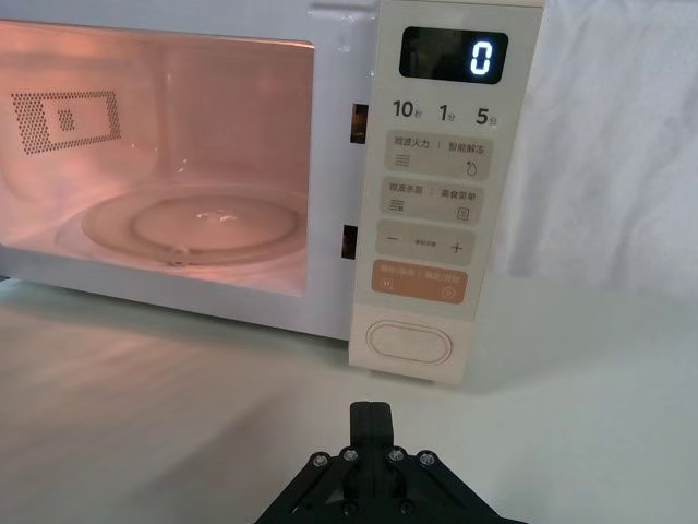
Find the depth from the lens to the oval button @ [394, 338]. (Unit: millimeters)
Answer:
294 millimeters
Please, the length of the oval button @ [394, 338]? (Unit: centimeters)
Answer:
5.8 centimeters
